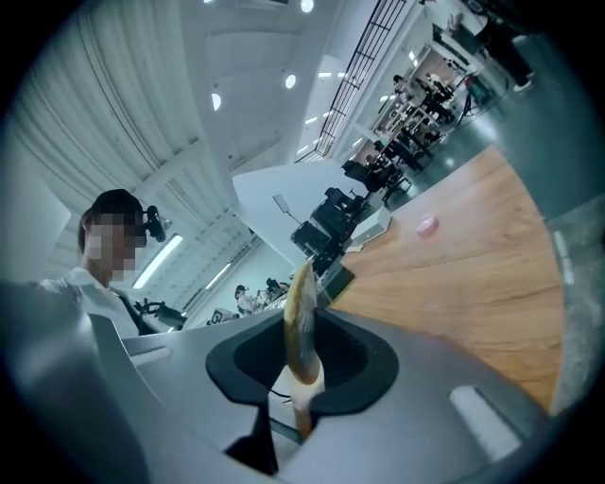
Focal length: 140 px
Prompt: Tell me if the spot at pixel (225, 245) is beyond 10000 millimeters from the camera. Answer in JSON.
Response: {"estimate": false}

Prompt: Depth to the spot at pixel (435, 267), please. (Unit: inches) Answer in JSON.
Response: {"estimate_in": 12.1}

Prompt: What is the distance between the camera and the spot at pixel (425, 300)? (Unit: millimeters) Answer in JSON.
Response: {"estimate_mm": 276}

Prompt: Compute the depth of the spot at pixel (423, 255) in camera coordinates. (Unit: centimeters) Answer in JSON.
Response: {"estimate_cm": 38.0}

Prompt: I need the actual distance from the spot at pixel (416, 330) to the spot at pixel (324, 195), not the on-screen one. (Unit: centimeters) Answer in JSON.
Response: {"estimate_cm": 408.1}

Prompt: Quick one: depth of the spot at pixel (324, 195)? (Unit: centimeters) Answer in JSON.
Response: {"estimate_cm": 403.2}

